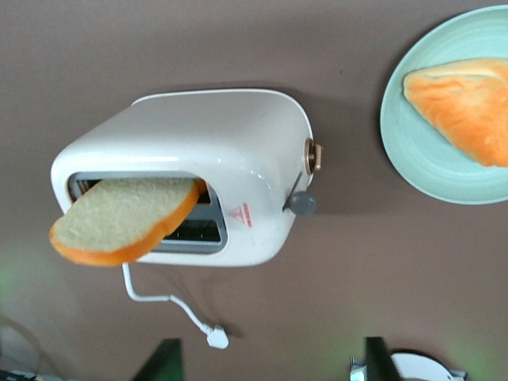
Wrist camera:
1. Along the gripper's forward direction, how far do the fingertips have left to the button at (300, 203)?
178 mm
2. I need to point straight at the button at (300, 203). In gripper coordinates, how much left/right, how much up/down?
right: 9 mm and up: 36 mm
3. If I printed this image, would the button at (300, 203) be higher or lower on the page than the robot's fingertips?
higher
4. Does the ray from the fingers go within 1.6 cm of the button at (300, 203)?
nope
